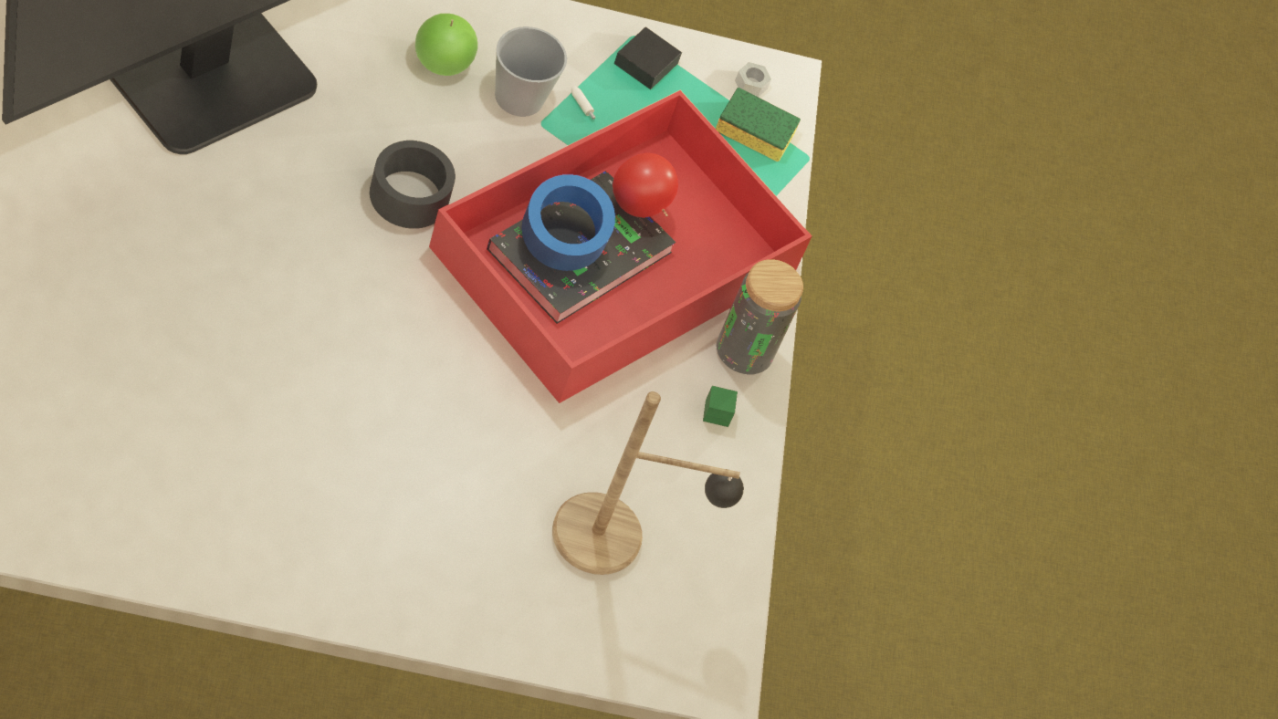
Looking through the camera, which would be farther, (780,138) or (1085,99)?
(1085,99)

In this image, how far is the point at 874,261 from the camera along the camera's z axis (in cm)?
427.4

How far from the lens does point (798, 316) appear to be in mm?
4176

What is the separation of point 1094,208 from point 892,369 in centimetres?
54.5

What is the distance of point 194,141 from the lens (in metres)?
3.141

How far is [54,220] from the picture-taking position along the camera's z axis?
3.045m

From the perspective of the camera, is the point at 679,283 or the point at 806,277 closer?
the point at 679,283

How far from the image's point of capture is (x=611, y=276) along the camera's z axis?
10.326 feet

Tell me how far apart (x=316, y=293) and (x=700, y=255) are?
48.4cm

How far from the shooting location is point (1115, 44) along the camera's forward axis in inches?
184.13

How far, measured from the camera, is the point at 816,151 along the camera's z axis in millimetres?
4378

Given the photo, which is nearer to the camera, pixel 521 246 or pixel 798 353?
pixel 521 246

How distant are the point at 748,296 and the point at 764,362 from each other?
0.115m

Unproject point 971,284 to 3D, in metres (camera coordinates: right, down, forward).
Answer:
(0.547, -0.124, 4.293)

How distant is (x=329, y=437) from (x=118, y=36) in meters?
0.522

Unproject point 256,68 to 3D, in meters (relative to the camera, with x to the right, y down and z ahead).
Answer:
(-0.473, -0.359, 3.224)

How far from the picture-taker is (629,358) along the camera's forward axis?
10.158 feet
